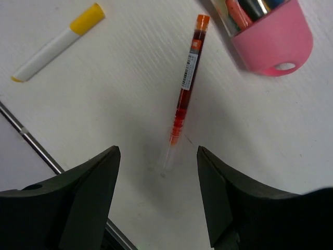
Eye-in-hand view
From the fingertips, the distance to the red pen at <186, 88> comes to 2.4 inches.
